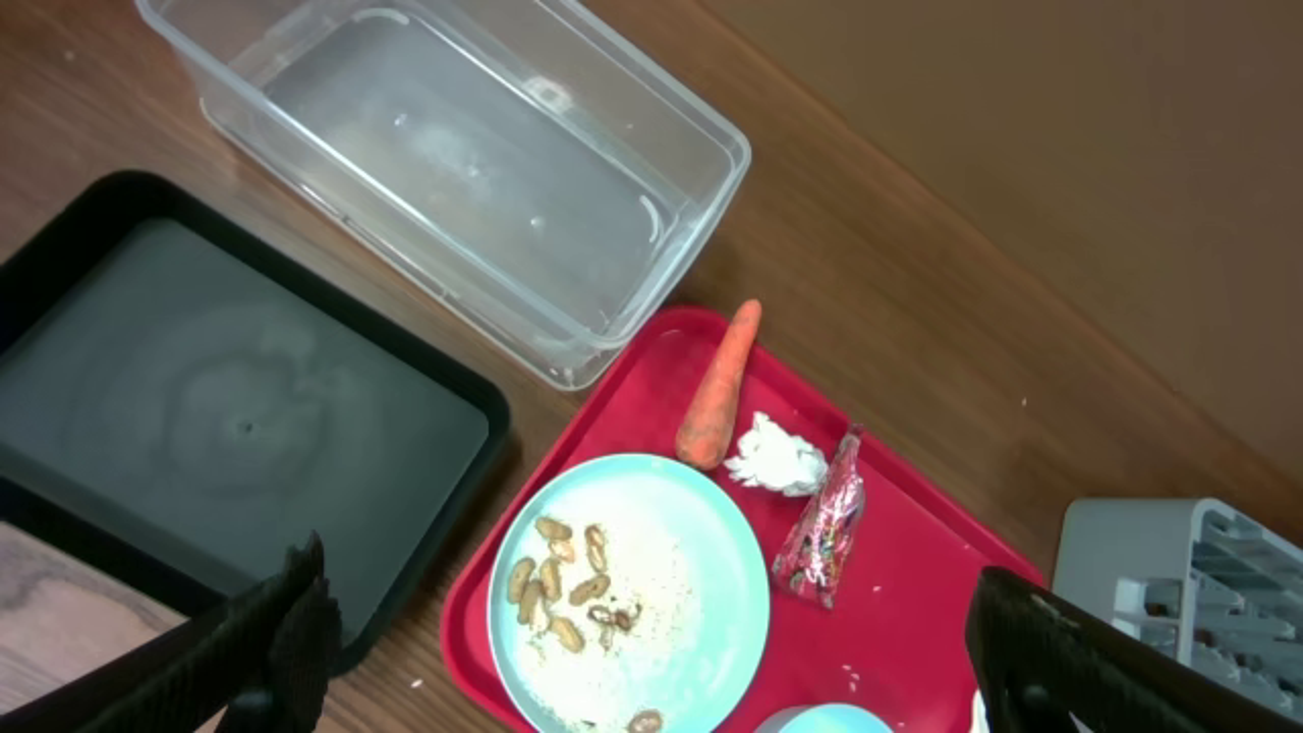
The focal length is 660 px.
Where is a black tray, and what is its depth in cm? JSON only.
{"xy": [233, 418], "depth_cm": 39.0}
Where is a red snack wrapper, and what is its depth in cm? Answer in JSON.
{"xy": [821, 538], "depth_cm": 48.4}
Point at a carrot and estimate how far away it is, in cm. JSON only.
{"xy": [703, 438], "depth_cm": 45.1}
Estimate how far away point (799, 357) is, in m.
0.531
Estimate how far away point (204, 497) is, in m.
0.375
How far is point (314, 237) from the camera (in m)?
0.437
